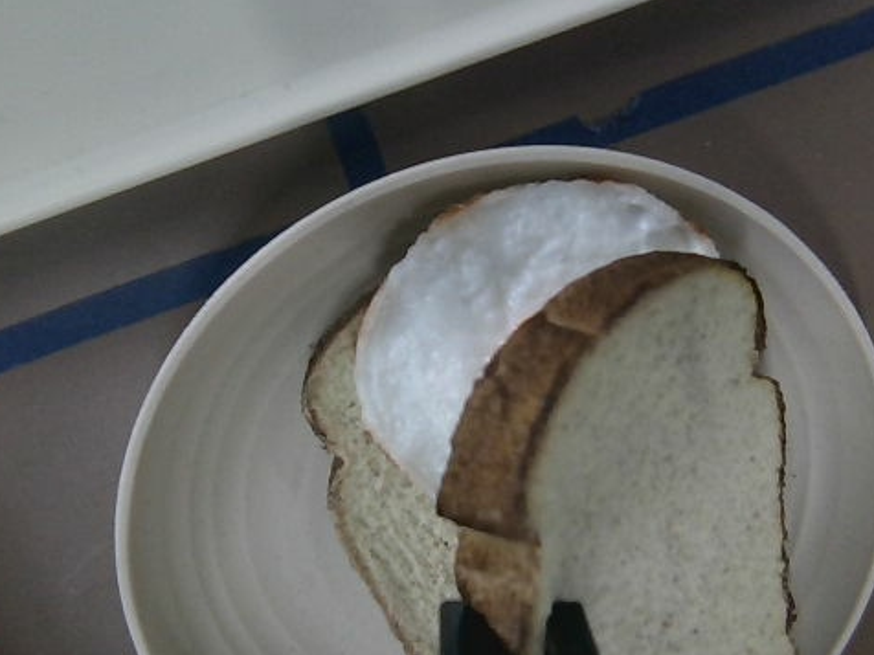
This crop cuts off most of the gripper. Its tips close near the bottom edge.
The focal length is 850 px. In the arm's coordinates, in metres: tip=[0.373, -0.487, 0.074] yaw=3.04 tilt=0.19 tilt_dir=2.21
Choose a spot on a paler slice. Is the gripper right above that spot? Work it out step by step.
Paler slice: pixel (380, 531)
Where the gripper would land: (510, 654)
Gap right in the picture ≈ -0.022 m
Gap up in the picture ≈ -0.002 m
Picture right, in the arm's axes = (cos(yaw), sin(yaw)) = (cos(3.04), sin(3.04)) = (-0.995, 0.101)
Picture up, in the arm's axes = (-sin(yaw), cos(yaw)) = (-0.101, -0.995)
Move = gap right · picture right + gap up · picture up = -0.022 · (-0.995, 0.101) + (-0.002) · (-0.101, -0.995) = (0.022, 0.000) m
New position = tip + move = (0.373, -0.487) + (0.022, 0.000) = (0.395, -0.487) m
Length of the move = √(0.022² + 0.000²) = 0.022 m
Lined up (within 0.02 m)? 0.022 ≥ 0.02, so no
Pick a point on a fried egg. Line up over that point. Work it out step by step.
Fried egg: pixel (500, 292)
Where the gripper would land: (510, 654)
Gap right in the picture ≈ 0.008 m
Gap up in the picture ≈ 0.059 m
Picture right, in the arm's axes = (cos(yaw), sin(yaw)) = (cos(3.04), sin(3.04)) = (-0.995, 0.101)
Picture up, in the arm's axes = (-sin(yaw), cos(yaw)) = (-0.101, -0.995)
Move = gap right · picture right + gap up · picture up = 0.008 · (-0.995, 0.101) + 0.059 · (-0.101, -0.995) = (-0.014, -0.058) m
New position = tip + move = (0.373, -0.487) + (-0.014, -0.058) = (0.359, -0.545) m
Length of the move = √((-0.014)² + (-0.058)²) = 0.060 m
Lined up before the move (within 0.02 m)? 0.060 ≥ 0.02, so no
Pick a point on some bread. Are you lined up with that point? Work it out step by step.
Bread: pixel (667, 459)
Where the gripper would land: (510, 654)
Gap right in the picture ≈ 0.034 m
Gap up in the picture ≈ 0.032 m
Picture right, in the arm's axes = (cos(yaw), sin(yaw)) = (cos(3.04), sin(3.04)) = (-0.995, 0.101)
Picture up, in the arm's axes = (-sin(yaw), cos(yaw)) = (-0.101, -0.995)
Move = gap right · picture right + gap up · picture up = 0.034 · (-0.995, 0.101) + 0.032 · (-0.101, -0.995) = (-0.037, -0.028) m
New position = tip + move = (0.373, -0.487) + (-0.037, -0.028) = (0.336, -0.515) m
Length of the move = √((-0.037)² + (-0.028)²) = 0.046 m
Lined up (within 0.02 m)? 0.046 ≥ 0.02, so no
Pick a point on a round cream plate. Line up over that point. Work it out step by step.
Round cream plate: pixel (169, 512)
Where the gripper would land: (510, 654)
Gap right in the picture ≈ -0.073 m
Gap up in the picture ≈ 0.007 m
Picture right, in the arm's axes = (cos(yaw), sin(yaw)) = (cos(3.04), sin(3.04)) = (-0.995, 0.101)
Picture up, in the arm's axes = (-sin(yaw), cos(yaw)) = (-0.101, -0.995)
Move = gap right · picture right + gap up · picture up = -0.073 · (-0.995, 0.101) + 0.007 · (-0.101, -0.995) = (0.072, -0.014) m
New position = tip + move = (0.373, -0.487) + (0.072, -0.014) = (0.445, -0.501) m
Length of the move = √(0.072² + (-0.014)²) = 0.073 m
Lined up before the move (within 0.02 m)? 0.073 ≥ 0.02, so no
